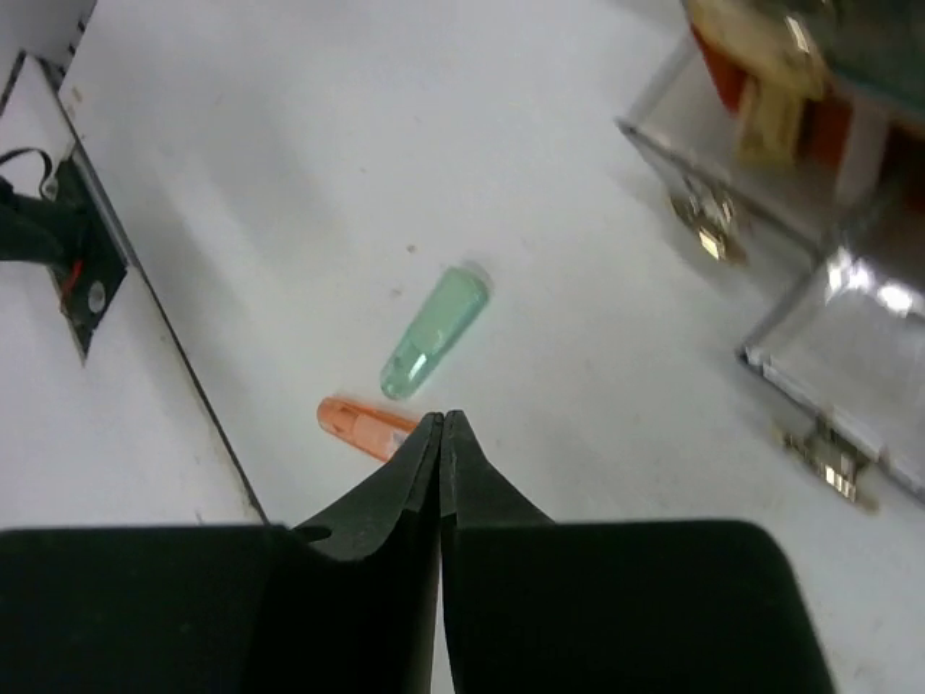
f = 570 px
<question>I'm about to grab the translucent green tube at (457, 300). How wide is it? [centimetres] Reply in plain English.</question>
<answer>The real width of the translucent green tube at (457, 300) is roughly 2.6 cm.</answer>
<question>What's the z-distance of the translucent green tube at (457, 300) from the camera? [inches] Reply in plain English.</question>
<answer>The z-distance from the camera to the translucent green tube at (457, 300) is 11.9 in.</answer>
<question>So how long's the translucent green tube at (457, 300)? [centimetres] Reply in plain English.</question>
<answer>Tip to tip, the translucent green tube at (457, 300) measures about 8.4 cm.</answer>
